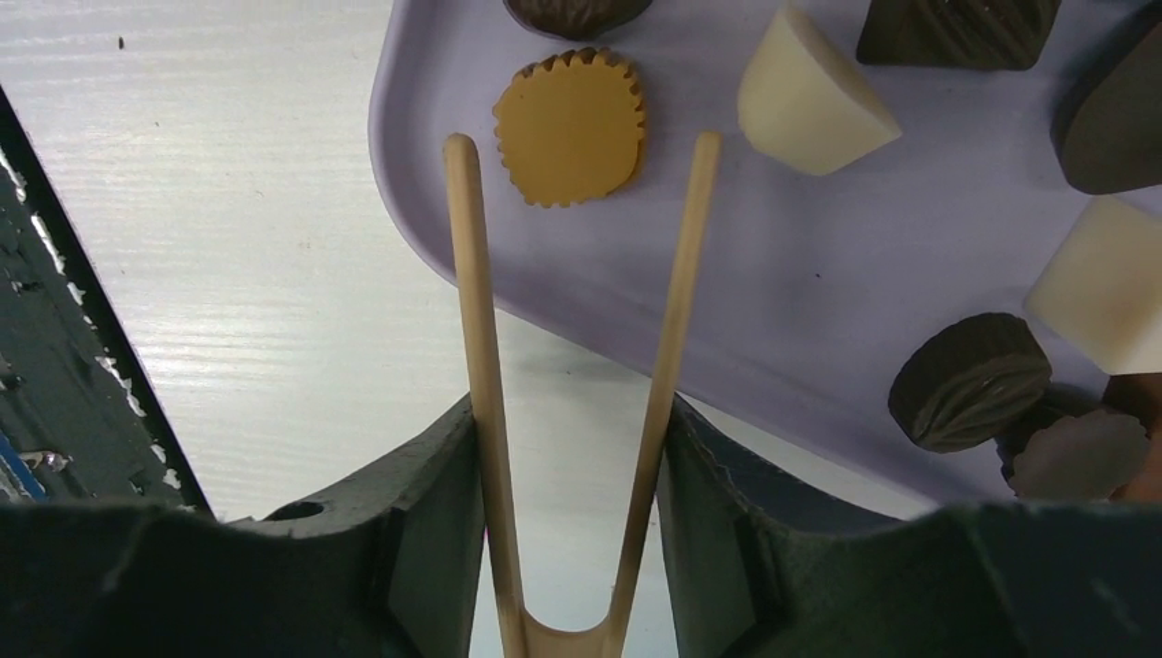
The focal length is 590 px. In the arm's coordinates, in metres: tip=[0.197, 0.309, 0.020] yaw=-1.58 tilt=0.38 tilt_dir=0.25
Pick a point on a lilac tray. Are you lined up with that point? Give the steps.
Lilac tray: at (857, 257)
Going straight down, the gripper lands at: (577, 370)
Gap right in the picture ≈ 0.065 m
Gap up in the picture ≈ 0.037 m
Picture right, in the arm's axes = (cos(yaw), sin(yaw)) = (cos(-1.58), sin(-1.58)) = (-0.009, -1.000)
Picture up, in the arm's axes = (-sin(yaw), cos(yaw)) = (1.000, -0.009)
Move = gap right * picture right + gap up * picture up = 0.065 * (-0.009, -1.000) + 0.037 * (1.000, -0.009) = (0.036, -0.065) m
Goal = tip + move = (0.197, 0.309) + (0.036, -0.065) = (0.233, 0.244) m
Length of the move = sqrt(0.036^2 + (-0.065)^2) = 0.074 m
Lined up (within 0.02 m)? 0.074 >= 0.02, so no
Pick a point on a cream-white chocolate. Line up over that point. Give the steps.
Cream-white chocolate: at (817, 122)
Going straight down, the gripper lands at: (577, 370)
Gap right in the picture ≈ 0.044 m
Gap up in the picture ≈ 0.070 m
Picture right, in the arm's axes = (cos(yaw), sin(yaw)) = (cos(-1.58), sin(-1.58)) = (-0.009, -1.000)
Picture up, in the arm's axes = (-sin(yaw), cos(yaw)) = (1.000, -0.009)
Move = gap right * picture right + gap up * picture up = 0.044 * (-0.009, -1.000) + 0.070 * (1.000, -0.009) = (0.070, -0.045) m
Goal = tip + move = (0.197, 0.309) + (0.070, -0.045) = (0.267, 0.264) m
Length of the move = sqrt(0.070^2 + (-0.045)^2) = 0.083 m
Already lined up (within 0.02 m)? 0.083 >= 0.02, so no
